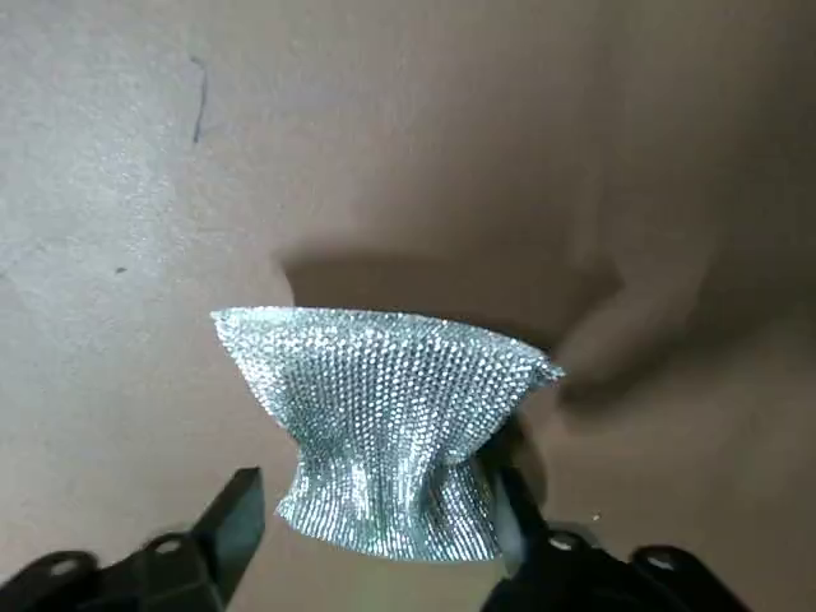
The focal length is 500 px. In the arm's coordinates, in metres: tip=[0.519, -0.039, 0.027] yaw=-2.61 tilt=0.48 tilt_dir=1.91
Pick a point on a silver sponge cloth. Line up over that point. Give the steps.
Silver sponge cloth: pixel (388, 426)
Spot straight below the gripper: (384, 472)
Error right in the image ≈ 0.002 m
Error up in the image ≈ 0.021 m
Image right, in the arm's axes = (cos(yaw), sin(yaw)) = (cos(-2.61), sin(-2.61)) = (-0.862, -0.507)
Image up, in the arm's axes = (-sin(yaw), cos(yaw)) = (0.507, -0.862)
Move = error right · image right + error up · image up = 0.002 · (-0.862, -0.507) + 0.021 · (0.507, -0.862) = (0.009, -0.019) m
Target = tip + move = (0.519, -0.039) + (0.009, -0.019) = (0.528, -0.058) m
Distance to move = √(0.009² + (-0.019)²) = 0.021 m
Lined up to begin with (within 0.02 m)? 0.021 ≥ 0.02, so no
